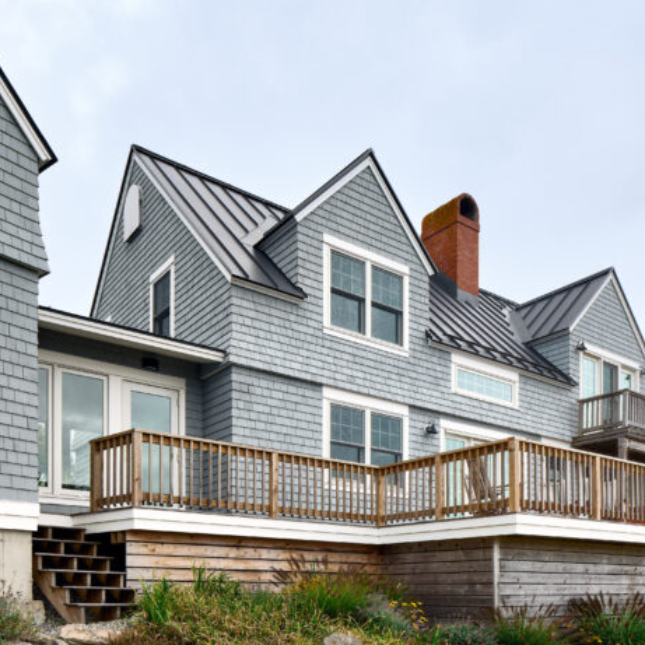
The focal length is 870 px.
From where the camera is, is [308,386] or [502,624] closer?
[502,624]

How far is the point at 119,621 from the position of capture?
9712mm

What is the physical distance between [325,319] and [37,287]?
5.81 metres

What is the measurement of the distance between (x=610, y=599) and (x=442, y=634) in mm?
3360

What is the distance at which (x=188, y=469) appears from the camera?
1444 cm

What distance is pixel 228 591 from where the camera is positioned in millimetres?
10406

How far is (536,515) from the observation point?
11.7m

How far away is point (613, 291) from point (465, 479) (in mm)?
12068

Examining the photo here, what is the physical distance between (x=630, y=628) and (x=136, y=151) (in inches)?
490

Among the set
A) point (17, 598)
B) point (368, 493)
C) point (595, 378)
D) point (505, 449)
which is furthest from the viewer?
point (595, 378)

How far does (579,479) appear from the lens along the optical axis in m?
12.7

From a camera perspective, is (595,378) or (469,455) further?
(595,378)

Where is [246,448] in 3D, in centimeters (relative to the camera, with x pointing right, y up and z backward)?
(-107, -178, -1225)

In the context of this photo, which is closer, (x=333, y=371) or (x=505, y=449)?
(x=505, y=449)

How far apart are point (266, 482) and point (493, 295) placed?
36.1 feet

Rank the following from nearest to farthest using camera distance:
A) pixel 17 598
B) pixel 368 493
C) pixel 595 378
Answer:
pixel 17 598 → pixel 368 493 → pixel 595 378

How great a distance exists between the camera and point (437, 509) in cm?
1250

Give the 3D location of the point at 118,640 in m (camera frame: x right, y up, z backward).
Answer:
(-2.14, -3.32, -8.98)

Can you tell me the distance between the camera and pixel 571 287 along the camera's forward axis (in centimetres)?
2284

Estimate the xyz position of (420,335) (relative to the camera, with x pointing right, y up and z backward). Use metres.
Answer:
(1.91, -0.25, -16.99)

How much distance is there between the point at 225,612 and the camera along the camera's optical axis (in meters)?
9.53

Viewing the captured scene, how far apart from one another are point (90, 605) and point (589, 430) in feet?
43.5

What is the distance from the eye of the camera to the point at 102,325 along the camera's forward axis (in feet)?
42.0
